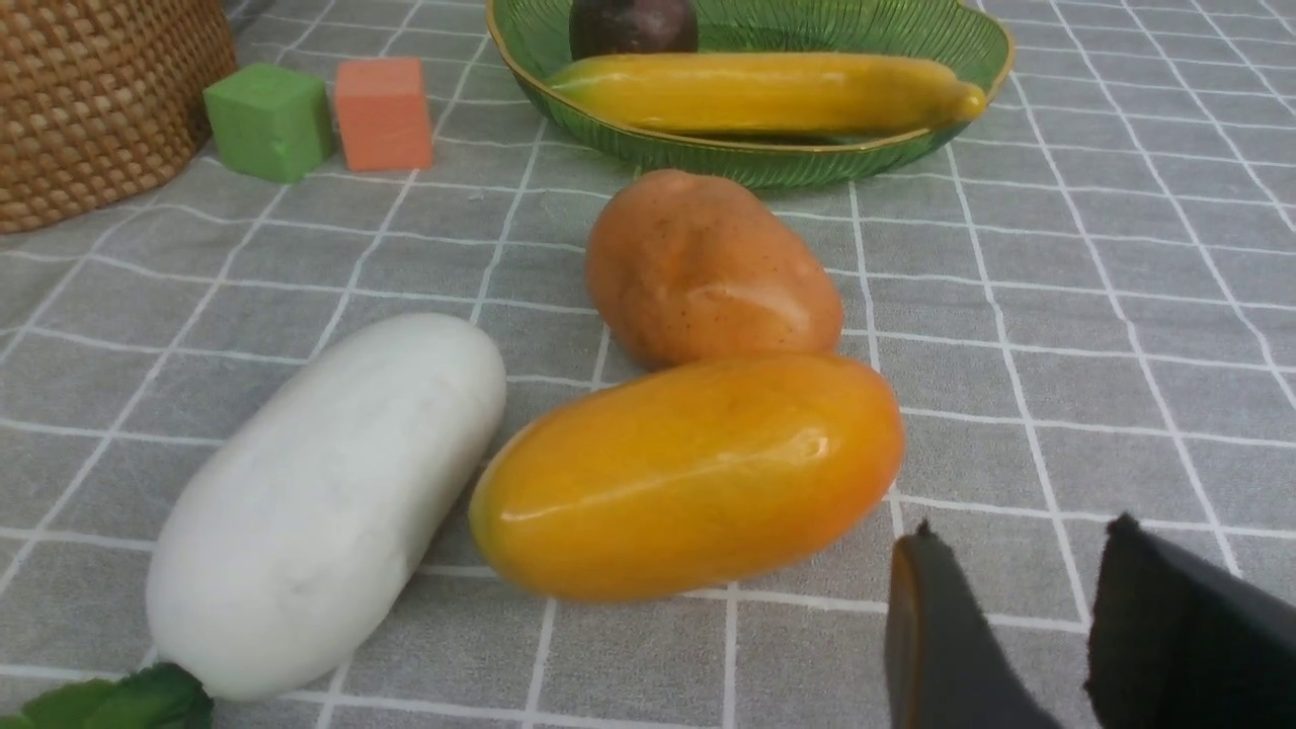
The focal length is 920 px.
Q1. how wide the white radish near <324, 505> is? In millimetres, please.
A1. 55 mm

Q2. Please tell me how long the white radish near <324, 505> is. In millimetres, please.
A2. 114 mm

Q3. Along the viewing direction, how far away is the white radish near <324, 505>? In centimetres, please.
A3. 21.2 cm

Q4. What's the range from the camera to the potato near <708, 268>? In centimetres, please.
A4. 27.4 cm

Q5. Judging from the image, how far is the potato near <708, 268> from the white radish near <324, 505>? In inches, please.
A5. 5.0 in

